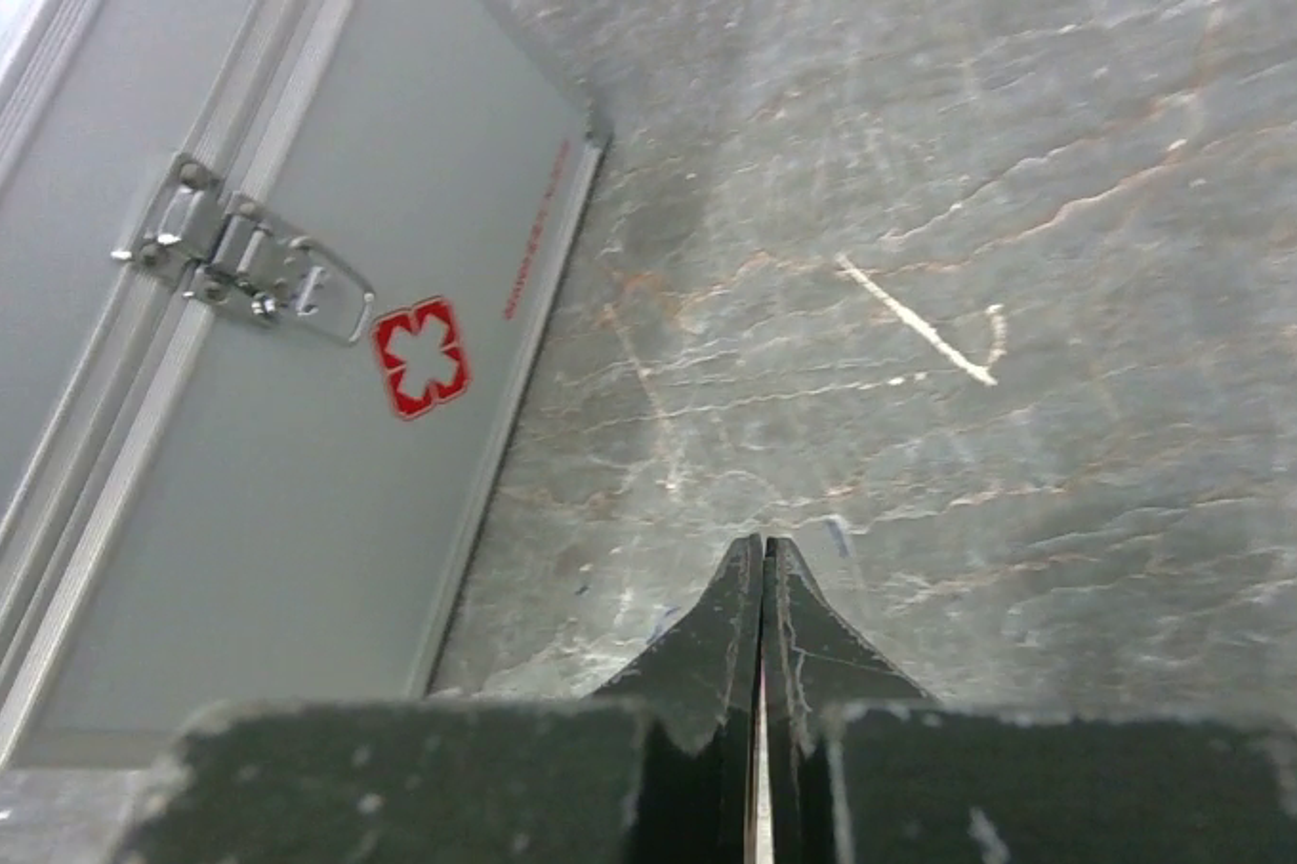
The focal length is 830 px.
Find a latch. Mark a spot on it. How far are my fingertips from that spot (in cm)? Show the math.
Where the fingertips would meet: at (763, 553), depth: about 15.0 cm
Latch: at (245, 266), depth: about 20.0 cm
Ahead = object depth - fingertip depth = 20.0 - 15.0 = 5.0 cm
Right of the fingertips: about -12.7 cm
Down from the fingertips: about -6.4 cm
Distance = sqrt(ahead^2 + right^2 + down^2) = sqrt(5.0^2 + (-12.7)^2 + (-6.4)^2) = 15.1 cm
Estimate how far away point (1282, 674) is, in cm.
18.2
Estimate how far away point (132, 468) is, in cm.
18.8
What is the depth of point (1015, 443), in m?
0.223
